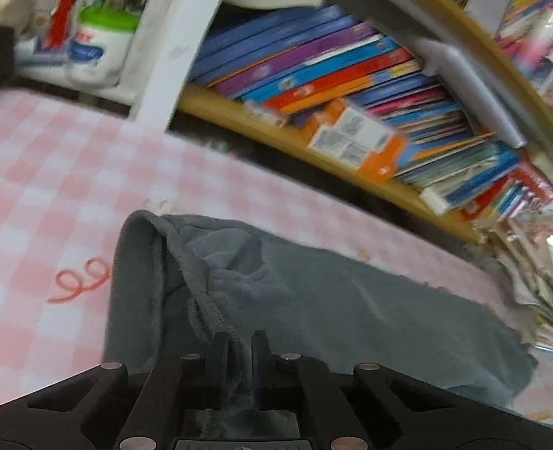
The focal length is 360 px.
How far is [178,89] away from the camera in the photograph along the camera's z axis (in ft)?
1.255

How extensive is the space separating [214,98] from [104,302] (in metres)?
0.335

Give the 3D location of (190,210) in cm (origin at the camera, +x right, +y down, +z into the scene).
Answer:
(-7.8, -1.4, 32.5)

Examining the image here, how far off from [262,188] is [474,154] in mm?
434

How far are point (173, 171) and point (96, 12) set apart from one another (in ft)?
0.871

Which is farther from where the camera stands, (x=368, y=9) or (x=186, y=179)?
(x=368, y=9)

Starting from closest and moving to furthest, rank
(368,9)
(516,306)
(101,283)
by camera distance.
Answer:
1. (101,283)
2. (368,9)
3. (516,306)

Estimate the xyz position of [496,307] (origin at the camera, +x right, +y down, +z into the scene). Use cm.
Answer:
(40.7, 14.0, 56.0)

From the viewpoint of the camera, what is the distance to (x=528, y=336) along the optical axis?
0.545 metres

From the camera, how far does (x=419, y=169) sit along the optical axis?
1.955ft

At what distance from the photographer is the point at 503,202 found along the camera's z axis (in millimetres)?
755

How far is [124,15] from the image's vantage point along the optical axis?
1.344ft

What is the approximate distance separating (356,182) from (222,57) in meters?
0.258

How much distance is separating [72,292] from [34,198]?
0.096 m

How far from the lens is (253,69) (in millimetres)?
463

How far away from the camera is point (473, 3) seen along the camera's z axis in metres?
0.395

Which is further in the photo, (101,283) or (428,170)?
(428,170)

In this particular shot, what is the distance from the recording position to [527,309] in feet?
1.845

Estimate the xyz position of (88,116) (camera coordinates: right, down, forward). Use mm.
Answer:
(-210, -128, 359)

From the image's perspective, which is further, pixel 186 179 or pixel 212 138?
pixel 212 138

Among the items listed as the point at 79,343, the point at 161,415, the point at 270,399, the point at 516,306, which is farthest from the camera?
the point at 516,306

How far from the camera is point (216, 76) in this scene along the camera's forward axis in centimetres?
46.2

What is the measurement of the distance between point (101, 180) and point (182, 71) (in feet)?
0.531
